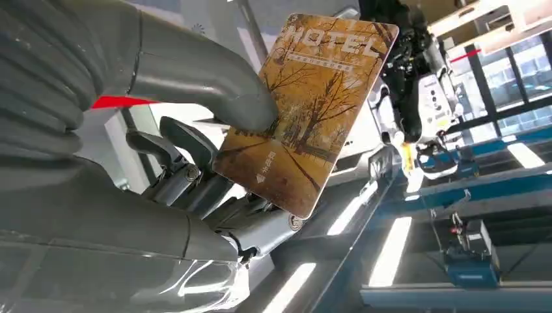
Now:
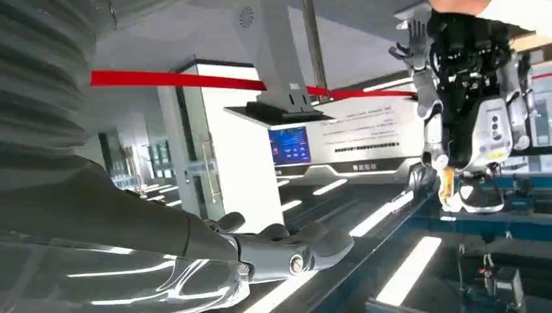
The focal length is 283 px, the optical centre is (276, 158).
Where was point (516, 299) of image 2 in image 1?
[487, 246]
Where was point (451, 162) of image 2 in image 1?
[407, 137]
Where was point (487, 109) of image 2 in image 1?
[425, 85]
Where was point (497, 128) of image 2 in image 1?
[436, 100]
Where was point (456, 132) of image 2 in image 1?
[404, 110]
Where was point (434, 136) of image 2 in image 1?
[387, 117]
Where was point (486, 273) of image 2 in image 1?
[458, 231]
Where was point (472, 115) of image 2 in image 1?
[414, 92]
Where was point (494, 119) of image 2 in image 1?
[432, 92]
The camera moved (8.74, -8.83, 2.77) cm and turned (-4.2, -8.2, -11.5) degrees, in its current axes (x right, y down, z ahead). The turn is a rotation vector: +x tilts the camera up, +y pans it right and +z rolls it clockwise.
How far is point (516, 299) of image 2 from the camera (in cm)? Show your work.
In image 1: (487, 246)
Lens distortion: small
Without the rotation = (487, 246) rotated by (4.2, 8.2, 11.5) degrees = (527, 281)
Disparity in y = 281 - 299 = -18 px
Pixels from centre = 281 - 158 = 123 px
Depth = (focal length * move down - pixels from centre * move ahead) / disparity = (283 * (-8.83) - 123 * 2.77) / (-18) = (-2498.89 - 340.71) / (-18) = -2839.6 / (-18) = 157.8 cm
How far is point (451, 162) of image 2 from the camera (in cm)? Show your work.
In image 1: (407, 137)
Lens distortion: small
Without the rotation = (407, 137) rotated by (4.2, 8.2, 11.5) degrees = (465, 147)
Disparity in y = 147 - 162 = -15 px
Pixels from centre = 147 - 158 = -11 px
Depth = (focal length * move down - pixels from centre * move ahead) / disparity = (283 * (-8.83) - (-11) * 2.77) / (-15) = (-2498.89 - (-30.47)) / (-15) = -2468.42 / (-15) = 164.6 cm
